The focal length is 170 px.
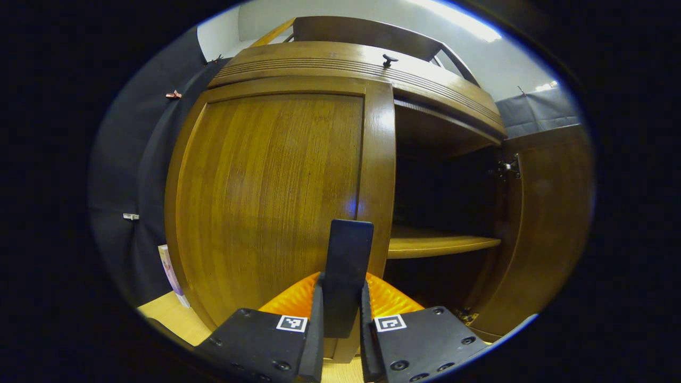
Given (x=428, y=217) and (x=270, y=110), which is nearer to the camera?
(x=270, y=110)

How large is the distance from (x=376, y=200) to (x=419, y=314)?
4.60 inches

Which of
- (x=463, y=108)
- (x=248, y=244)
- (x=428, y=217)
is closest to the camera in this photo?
(x=248, y=244)

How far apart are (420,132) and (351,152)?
203 mm

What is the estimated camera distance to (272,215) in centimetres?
15.5

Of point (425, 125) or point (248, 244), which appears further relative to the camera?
point (425, 125)

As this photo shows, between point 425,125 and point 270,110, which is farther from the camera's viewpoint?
point 425,125

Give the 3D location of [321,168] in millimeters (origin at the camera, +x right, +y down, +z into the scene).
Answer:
(-17, -28, 161)

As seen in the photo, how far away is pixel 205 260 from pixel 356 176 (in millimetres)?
211

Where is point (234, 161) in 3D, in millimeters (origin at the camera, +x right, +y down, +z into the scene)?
(-113, -40, 157)

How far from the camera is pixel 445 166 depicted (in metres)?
0.424

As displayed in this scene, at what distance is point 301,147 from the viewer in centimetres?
16.1

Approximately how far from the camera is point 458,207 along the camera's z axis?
354 mm

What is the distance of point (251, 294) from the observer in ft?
0.473

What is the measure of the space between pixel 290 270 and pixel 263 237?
47 mm

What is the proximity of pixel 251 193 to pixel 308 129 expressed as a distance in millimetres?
94

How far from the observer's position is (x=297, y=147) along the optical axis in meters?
0.161

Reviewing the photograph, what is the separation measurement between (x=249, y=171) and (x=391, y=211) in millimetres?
150

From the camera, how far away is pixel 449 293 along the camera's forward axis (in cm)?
29.5

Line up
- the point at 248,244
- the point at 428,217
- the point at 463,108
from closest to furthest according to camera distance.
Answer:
the point at 248,244
the point at 463,108
the point at 428,217

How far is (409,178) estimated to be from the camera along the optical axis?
1.753 ft

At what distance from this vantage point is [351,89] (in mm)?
164

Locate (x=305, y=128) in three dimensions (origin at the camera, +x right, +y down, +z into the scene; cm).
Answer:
(-3.5, -7.7, 16.2)
